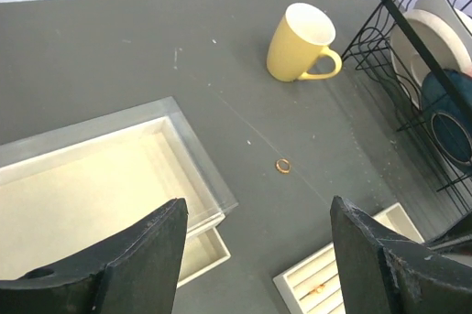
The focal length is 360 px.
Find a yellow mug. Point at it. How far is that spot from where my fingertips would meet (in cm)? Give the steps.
Where the fingertips would meet: pixel (257, 206), depth ≈ 14.9 cm
Yellow mug: pixel (303, 34), depth ≈ 54.4 cm
Forward = object depth - fingertip depth = 54.4 - 14.9 = 39.5 cm
Right of the fingertips ≈ 7.4 cm
Down from the fingertips ≈ -21.2 cm
Total distance = sqrt(forward^2 + right^2 + down^2) = sqrt(39.5^2 + 7.4^2 + (-21.2)^2) = 45.4 cm
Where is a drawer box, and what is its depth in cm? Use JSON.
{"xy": [308, 287], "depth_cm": 42.9}
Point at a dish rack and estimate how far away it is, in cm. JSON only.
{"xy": [367, 54], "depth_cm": 71.1}
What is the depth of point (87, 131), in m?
0.333
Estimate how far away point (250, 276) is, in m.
0.425
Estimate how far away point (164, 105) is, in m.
0.364
